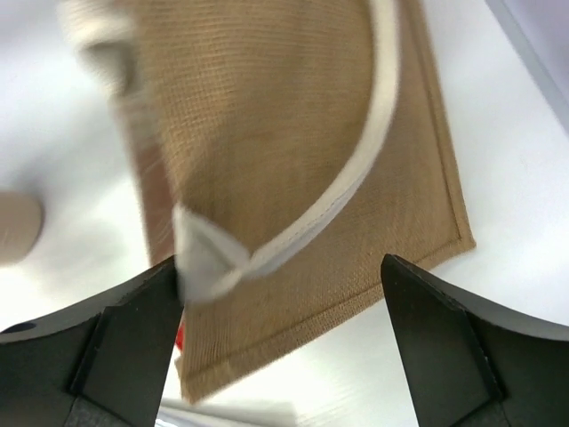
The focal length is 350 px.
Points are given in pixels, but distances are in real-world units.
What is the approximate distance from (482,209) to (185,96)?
32.3 cm

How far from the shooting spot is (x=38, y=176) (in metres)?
0.39

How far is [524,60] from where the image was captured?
1.171 feet

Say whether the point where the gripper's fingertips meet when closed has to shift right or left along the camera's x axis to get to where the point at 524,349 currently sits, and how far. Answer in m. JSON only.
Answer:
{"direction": "right", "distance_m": 0.044}

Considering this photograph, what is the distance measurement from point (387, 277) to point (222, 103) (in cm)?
9.8

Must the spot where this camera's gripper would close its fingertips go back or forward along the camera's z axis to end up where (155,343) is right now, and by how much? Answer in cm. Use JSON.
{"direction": "back", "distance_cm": 3.6}

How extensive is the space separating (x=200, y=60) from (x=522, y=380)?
5.47 inches

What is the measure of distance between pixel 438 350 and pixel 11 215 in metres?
0.40

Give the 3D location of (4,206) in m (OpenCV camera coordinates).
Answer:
(-0.276, -0.010, 0.334)

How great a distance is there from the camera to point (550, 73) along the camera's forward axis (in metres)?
0.35

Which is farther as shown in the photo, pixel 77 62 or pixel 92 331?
pixel 77 62

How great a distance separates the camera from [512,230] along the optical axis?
34.6 centimetres

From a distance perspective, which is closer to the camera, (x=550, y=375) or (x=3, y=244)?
(x=550, y=375)

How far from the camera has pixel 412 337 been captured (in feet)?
0.38

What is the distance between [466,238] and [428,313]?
0.28 meters

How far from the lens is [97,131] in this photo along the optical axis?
1.262 feet

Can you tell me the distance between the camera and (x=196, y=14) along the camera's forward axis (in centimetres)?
13.3

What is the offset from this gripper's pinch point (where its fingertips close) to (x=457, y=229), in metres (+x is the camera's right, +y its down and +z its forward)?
(0.166, -0.007, 0.187)

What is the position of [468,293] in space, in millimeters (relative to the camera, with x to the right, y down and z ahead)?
(51, 21, 97)

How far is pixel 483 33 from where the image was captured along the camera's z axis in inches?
14.23

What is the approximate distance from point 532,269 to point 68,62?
0.55 m

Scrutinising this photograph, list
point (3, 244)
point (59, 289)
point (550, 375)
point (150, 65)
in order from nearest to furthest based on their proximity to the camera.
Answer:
1. point (550, 375)
2. point (150, 65)
3. point (3, 244)
4. point (59, 289)

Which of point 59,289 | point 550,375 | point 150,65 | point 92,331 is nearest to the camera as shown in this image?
point 550,375

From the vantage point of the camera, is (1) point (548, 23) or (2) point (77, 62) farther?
(2) point (77, 62)

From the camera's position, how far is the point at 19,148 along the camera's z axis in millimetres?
390

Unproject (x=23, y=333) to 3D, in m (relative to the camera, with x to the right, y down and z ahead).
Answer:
(-0.053, 0.023, 0.069)

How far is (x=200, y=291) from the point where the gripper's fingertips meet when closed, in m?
0.04
